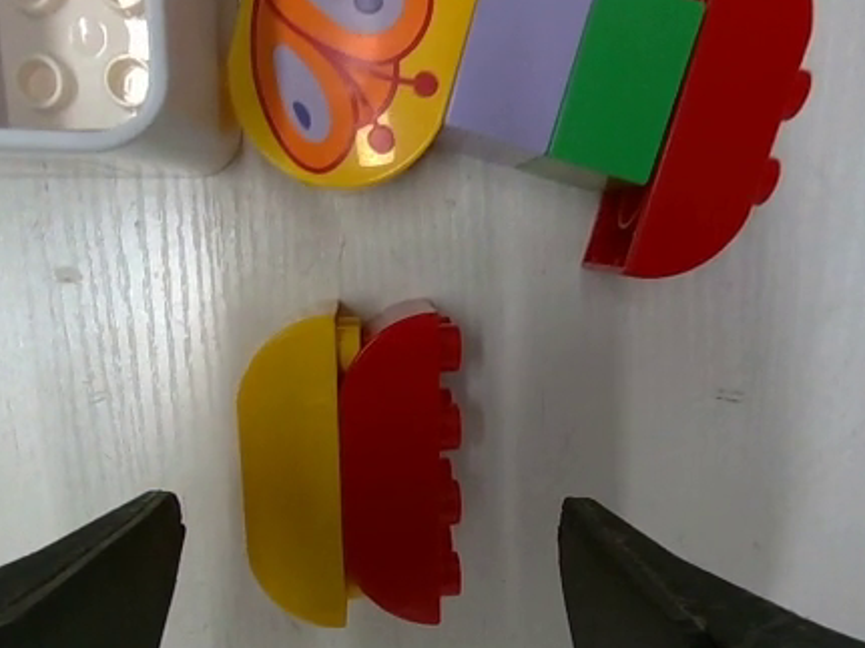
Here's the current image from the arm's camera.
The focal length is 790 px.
lens-to-red lego seen at column 398, row 420 distance: 149 mm
the green brick distance (gripper tips): 99 mm
sideways alignment to the red lego seen at column 398, row 420: 6 mm to the right
